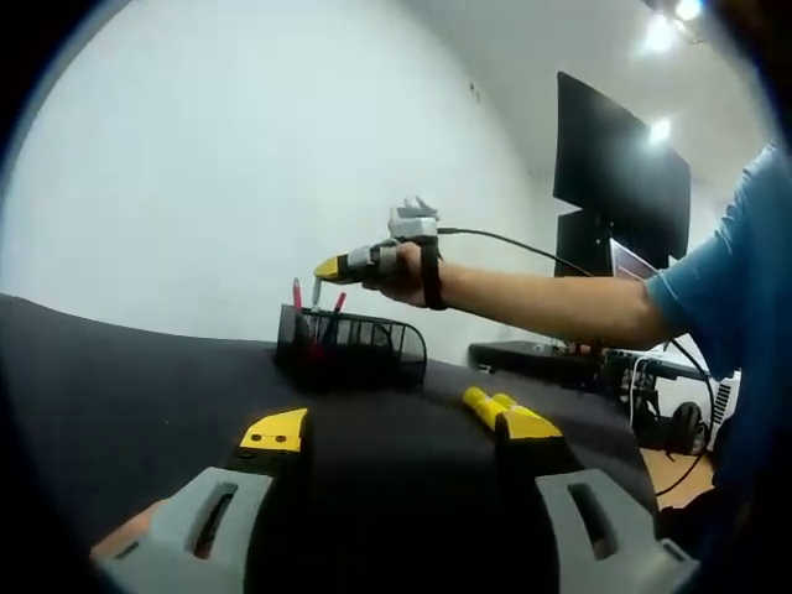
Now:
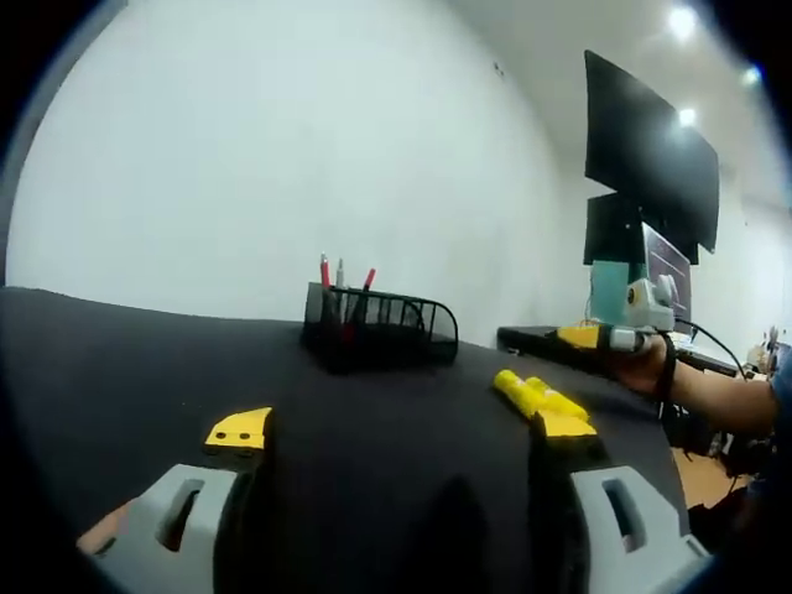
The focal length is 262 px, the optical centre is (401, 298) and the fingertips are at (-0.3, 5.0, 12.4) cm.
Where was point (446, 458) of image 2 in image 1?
[424, 467]
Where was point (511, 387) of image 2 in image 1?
[479, 404]
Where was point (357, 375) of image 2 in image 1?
[329, 393]
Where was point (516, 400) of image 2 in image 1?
[484, 416]
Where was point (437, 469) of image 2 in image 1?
[418, 477]
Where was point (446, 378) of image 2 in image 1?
[416, 395]
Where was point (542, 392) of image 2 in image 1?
[508, 408]
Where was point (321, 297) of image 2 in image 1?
[293, 319]
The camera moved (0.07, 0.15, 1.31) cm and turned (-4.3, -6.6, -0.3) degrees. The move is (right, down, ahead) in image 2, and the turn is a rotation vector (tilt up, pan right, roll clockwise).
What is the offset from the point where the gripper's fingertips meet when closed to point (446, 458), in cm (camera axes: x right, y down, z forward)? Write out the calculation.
Match in image 1: (424, 467)
Lens distortion: too large to triangulate
Depth by eye ≈ 16.2 cm
Right of the camera ≈ 3.2 cm
Down from the camera ≈ 11.6 cm
Offset = (right, down, depth) - fingertips = (3.2, 11.6, 16.2) - (-0.3, 5.0, 12.4) = (3.5, 6.6, 3.8) cm
Between the fingers? no
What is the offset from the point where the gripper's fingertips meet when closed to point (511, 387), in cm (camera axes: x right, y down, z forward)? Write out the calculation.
Match in image 1: (479, 404)
Lens distortion: small
Without the rotation = (479, 404) rotated by (4.3, 6.6, 0.3) degrees = (510, 386)
Disparity in x = 510 - 511 = -1 px, too small to triangulate
Depth by eye ≈ 28.3 cm
Right of the camera ≈ 13.3 cm
Down from the camera ≈ 10.8 cm
Offset = (right, down, depth) - fingertips = (13.3, 10.8, 28.3) - (-0.3, 5.0, 12.4) = (13.6, 5.8, 15.9) cm
Between the fingers? no
